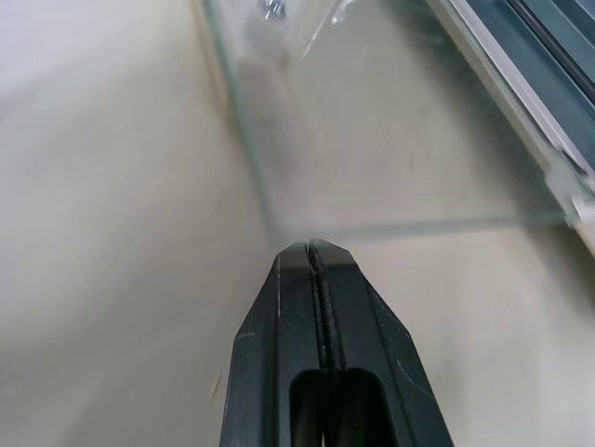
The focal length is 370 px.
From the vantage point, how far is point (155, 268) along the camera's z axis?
0.316 feet

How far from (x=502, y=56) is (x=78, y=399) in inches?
7.64

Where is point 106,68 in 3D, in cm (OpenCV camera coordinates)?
(-6.2, -5.2, 12.2)

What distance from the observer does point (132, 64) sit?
12.6cm

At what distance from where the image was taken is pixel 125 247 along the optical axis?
3.81 inches

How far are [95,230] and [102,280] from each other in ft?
0.046

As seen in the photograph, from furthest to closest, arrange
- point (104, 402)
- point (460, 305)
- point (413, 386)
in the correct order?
point (460, 305) → point (104, 402) → point (413, 386)

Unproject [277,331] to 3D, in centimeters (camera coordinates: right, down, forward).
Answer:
(-0.3, 1.8, 6.2)

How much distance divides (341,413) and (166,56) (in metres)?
0.129

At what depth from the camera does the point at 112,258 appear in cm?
9.5

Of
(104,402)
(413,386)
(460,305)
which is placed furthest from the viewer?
(460,305)

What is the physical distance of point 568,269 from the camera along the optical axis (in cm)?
16.0

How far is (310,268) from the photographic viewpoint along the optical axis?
0.077 metres

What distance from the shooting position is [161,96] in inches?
4.85

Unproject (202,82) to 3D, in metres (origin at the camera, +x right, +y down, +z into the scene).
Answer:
(-0.033, -0.051, 0.132)

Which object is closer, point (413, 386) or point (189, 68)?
point (413, 386)

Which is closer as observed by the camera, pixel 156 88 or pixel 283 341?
pixel 283 341

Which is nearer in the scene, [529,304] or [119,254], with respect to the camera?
[119,254]

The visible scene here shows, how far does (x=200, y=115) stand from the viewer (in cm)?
12.4

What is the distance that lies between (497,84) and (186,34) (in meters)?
0.131

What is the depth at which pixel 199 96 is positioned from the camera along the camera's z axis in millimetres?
128

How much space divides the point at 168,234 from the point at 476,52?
15.4cm

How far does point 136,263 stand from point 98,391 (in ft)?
0.102
